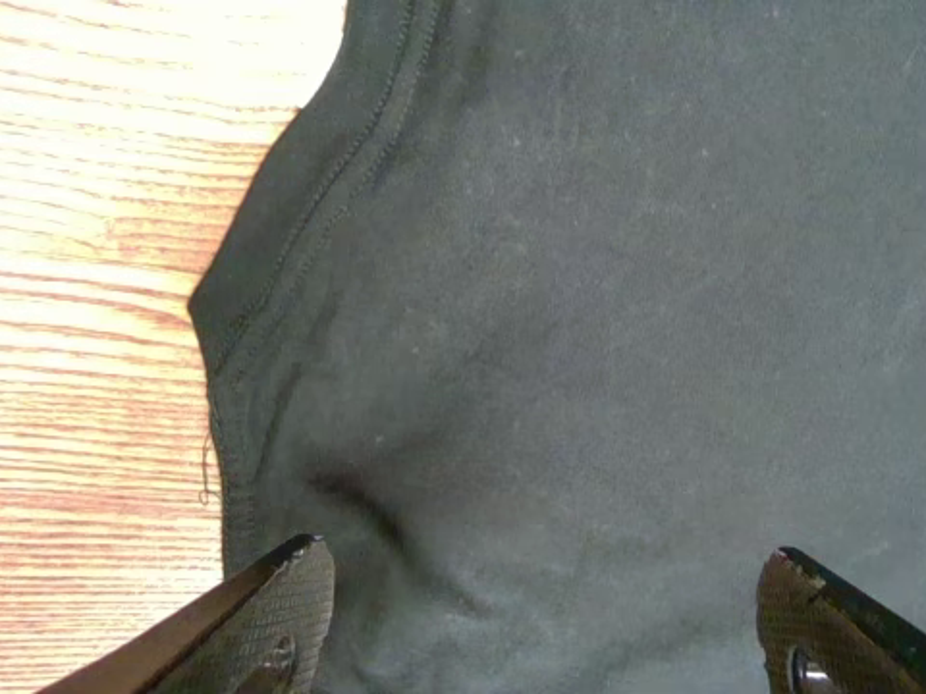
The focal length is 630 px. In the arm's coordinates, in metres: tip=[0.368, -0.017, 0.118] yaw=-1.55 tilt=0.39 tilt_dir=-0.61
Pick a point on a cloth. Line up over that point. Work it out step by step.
Cloth: at (678, 297)
Where the gripper would land: (461, 394)
Error right in the picture ≈ 0.080 m
Error up in the picture ≈ 0.033 m
Picture right, in the arm's axes = (cos(yaw), sin(yaw)) = (cos(-1.55), sin(-1.55)) = (0.021, -1.000)
Picture up, in the arm's axes = (-sin(yaw), cos(yaw)) = (1.000, 0.021)
Move = error right × picture right + error up × picture up = 0.080 × (0.021, -1.000) + 0.033 × (1.000, 0.021) = (0.035, -0.079) m
Target = tip + move = (0.368, -0.017) + (0.035, -0.079) = (0.403, -0.096) m
Length of the move = √(0.035² + (-0.079)²) = 0.086 m
Lined up before the move (within 0.02 m)? 0.086 ≥ 0.02, so no
